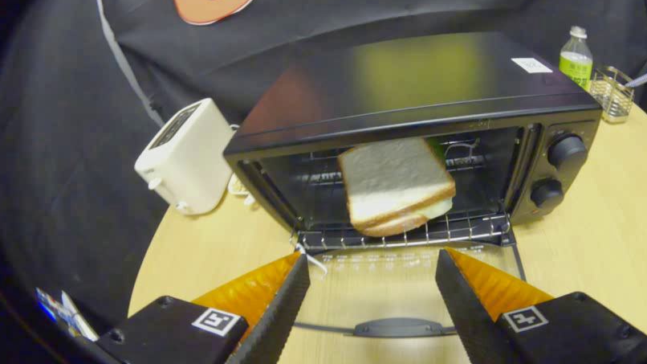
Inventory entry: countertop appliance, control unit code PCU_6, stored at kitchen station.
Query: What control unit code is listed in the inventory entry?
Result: The control unit code listed is PCU_6.
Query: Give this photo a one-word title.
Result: Sandwich
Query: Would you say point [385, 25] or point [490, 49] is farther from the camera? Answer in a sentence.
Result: Comparing how far point [385, 25] and point [490, 49] are from the camera, the farther is point [385, 25].
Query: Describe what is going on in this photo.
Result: A gripper with two dark jaws is in front of a black toaster oven whose door is open, with a sandwich inside. The oven stands on a light wooden table with a white toaster to its left and a small bottle and a wire basket to its right. Black fabric hangs behind the table.
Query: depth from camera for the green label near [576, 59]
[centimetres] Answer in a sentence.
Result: Along the camera's viewing axis, the green label near [576, 59] is 20.7 cm out.
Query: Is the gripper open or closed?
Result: The gripper is open.
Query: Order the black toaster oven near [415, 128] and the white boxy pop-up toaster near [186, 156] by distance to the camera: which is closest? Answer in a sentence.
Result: Comparing the black toaster oven near [415, 128] with the white boxy pop-up toaster near [186, 156], the nearer to the camera is the black toaster oven.
